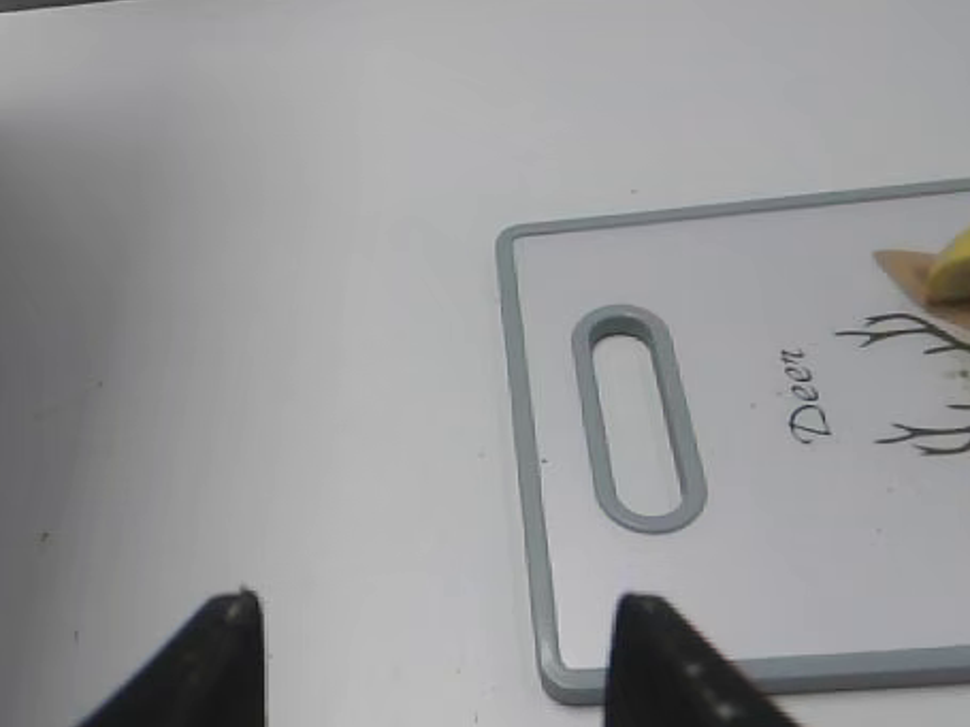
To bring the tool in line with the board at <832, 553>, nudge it right.
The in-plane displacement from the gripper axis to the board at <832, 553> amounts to 138 millimetres to the right and 103 millimetres down.
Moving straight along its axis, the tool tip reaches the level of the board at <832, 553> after 217 millimetres.
